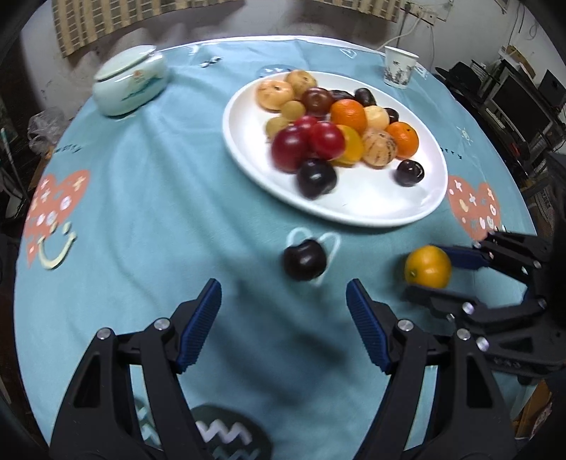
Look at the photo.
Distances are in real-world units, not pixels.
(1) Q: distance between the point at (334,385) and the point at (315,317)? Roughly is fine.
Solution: Just about 2 inches.
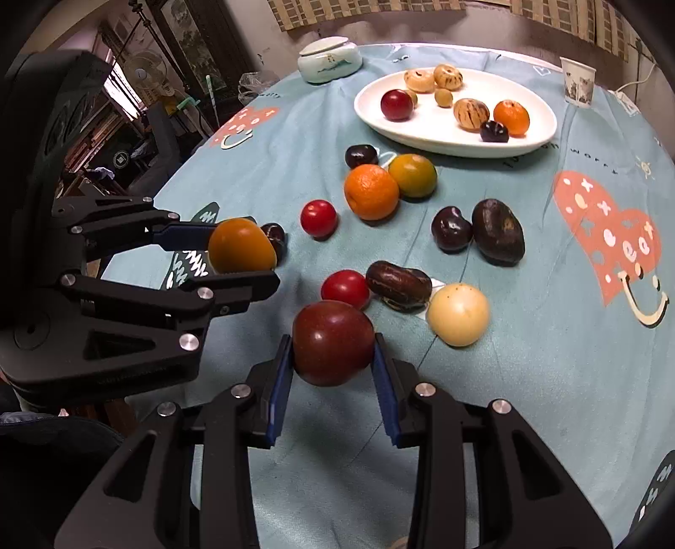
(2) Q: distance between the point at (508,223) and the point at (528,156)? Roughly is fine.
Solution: Just about 5 inches.
